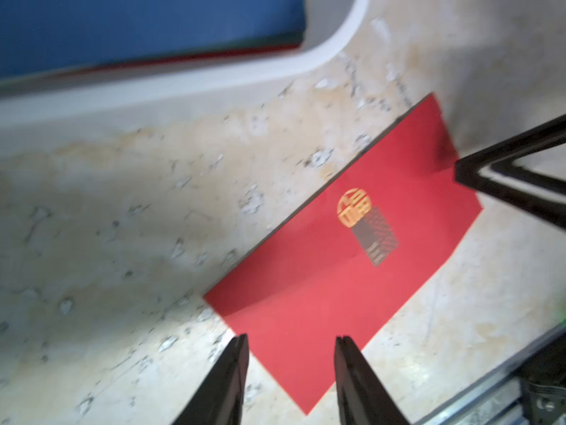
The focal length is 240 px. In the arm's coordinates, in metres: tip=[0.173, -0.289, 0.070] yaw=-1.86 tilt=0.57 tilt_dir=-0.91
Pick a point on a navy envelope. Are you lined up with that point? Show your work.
Navy envelope: pixel (113, 30)
Spot straight below the gripper: (263, 296)
Error right in the image ~ -0.070 m
Error up in the image ~ 0.126 m
Image right, in the arm's axes = (cos(yaw), sin(yaw)) = (cos(-1.86), sin(-1.86)) = (-0.285, -0.958)
Image up, in the arm's axes = (-sin(yaw), cos(yaw)) = (0.958, -0.285)
Move = error right * image right + error up * image up = -0.070 * (-0.285, -0.958) + 0.126 * (0.958, -0.285) = (0.141, 0.031) m
New position = tip + move = (0.173, -0.289) + (0.141, 0.031) = (0.314, -0.258) m
Distance to move = sqrt(0.141**2 + 0.031**2) = 0.144 m
Lined up (within 0.02 m)? 0.144 >= 0.02, so no
